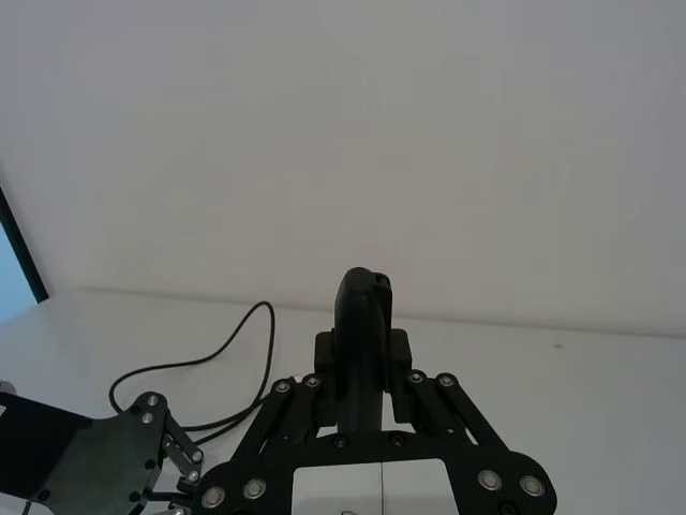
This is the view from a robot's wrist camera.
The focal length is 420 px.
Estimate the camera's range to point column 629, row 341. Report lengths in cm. About 52 centimetres
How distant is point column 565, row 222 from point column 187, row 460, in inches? About 19 inches
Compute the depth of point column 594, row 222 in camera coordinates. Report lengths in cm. About 51 centimetres
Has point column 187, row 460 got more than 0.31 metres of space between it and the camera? No
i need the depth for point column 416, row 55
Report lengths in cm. About 47 centimetres
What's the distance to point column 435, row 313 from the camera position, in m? About 0.62 metres
